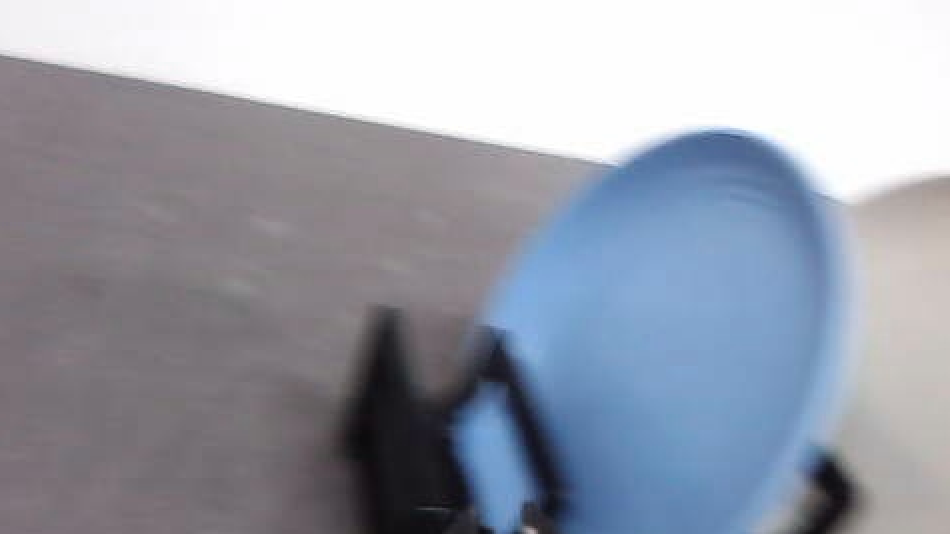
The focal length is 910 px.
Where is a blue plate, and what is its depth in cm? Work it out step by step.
Location: (685, 359)
Opposite edges: (561, 467), (834, 206)
Size in the image = sqrt((834 - 561)^2 + (467 - 206)^2) = 378 px
Real size: about 16.1 cm
Distance from the camera = focal length * real size / size in the image = 910 * 16.1 / 378 = 38.8 cm
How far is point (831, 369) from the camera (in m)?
0.30
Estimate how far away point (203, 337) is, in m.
0.46
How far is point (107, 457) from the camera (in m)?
0.38
